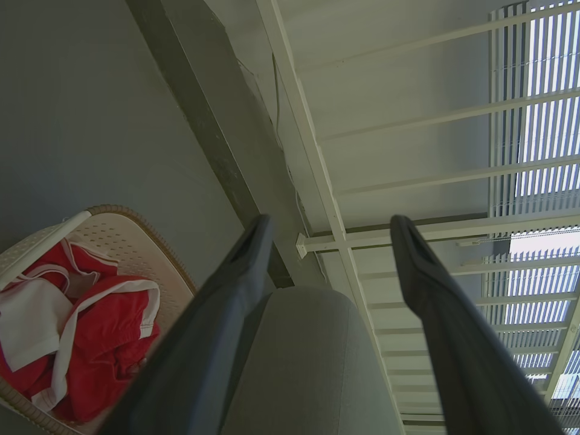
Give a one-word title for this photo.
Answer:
Laundry
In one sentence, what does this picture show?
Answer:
It shows a gripper's view of a basket of red and white fabric, with a white barred frame and slatted window blinds beyond.
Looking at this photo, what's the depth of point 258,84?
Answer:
96.4 cm
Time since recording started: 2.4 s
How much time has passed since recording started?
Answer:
2.4 seconds
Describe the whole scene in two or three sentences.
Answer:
A gripper with two dark fingers reaches into a tilted view of a dim room. At the lower left is a pale basket holding red and white cloth, next to a plain grey surface. A white frame with evenly spaced bars runs along the other side, with bright slatted blinds at the right.
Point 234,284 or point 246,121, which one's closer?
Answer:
point 234,284
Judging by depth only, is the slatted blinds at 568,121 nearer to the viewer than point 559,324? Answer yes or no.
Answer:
yes
